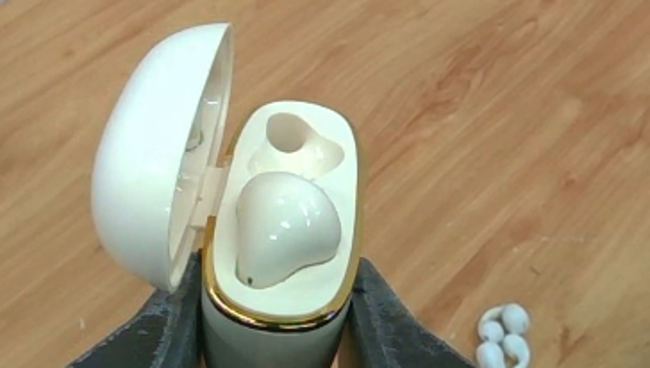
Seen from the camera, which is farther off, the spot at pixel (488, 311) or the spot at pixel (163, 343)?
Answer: the spot at pixel (488, 311)
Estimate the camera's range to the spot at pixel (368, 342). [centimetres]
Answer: 10.3 cm
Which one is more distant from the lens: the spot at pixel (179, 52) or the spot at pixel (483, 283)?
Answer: the spot at pixel (483, 283)
